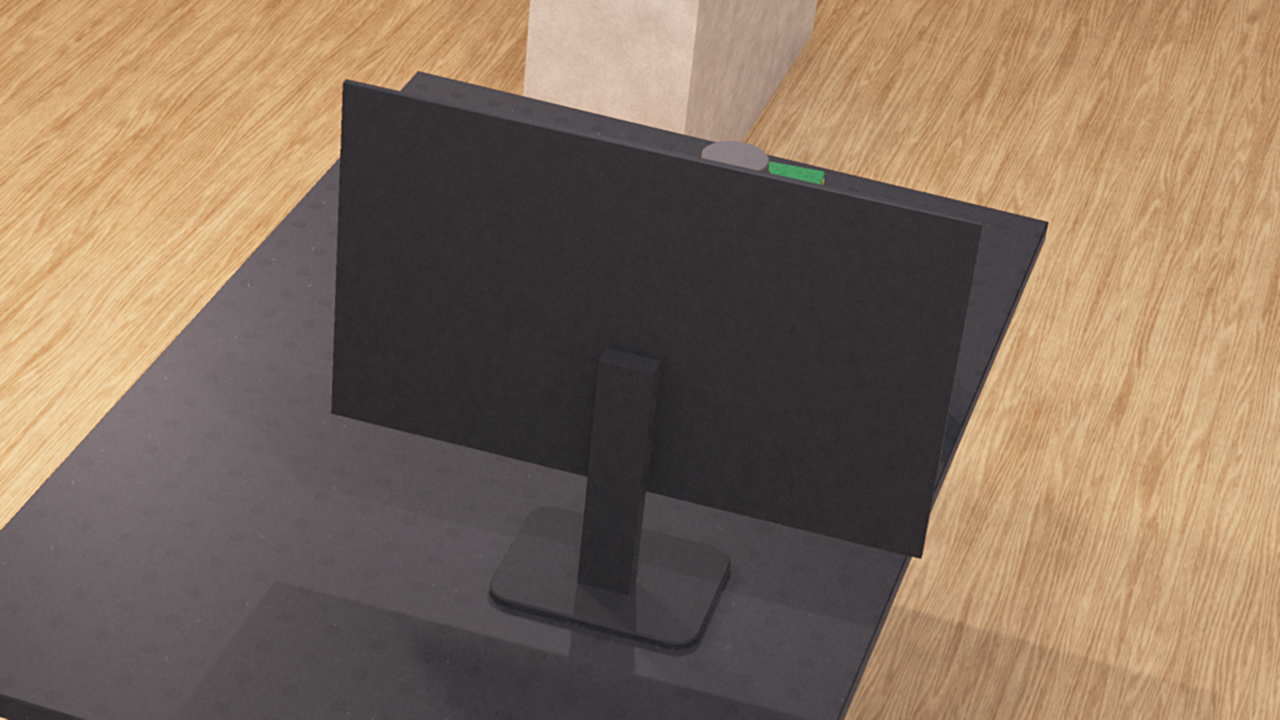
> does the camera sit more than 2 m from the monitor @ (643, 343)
Yes.
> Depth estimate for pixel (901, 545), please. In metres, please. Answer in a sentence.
In camera coordinates, pixel (901, 545) has a depth of 2.70 m.
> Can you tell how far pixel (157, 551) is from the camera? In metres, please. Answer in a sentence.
Pixel (157, 551) is at a depth of 2.80 m.
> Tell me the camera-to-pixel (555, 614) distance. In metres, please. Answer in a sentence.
From the lens, pixel (555, 614) is about 2.76 m away.
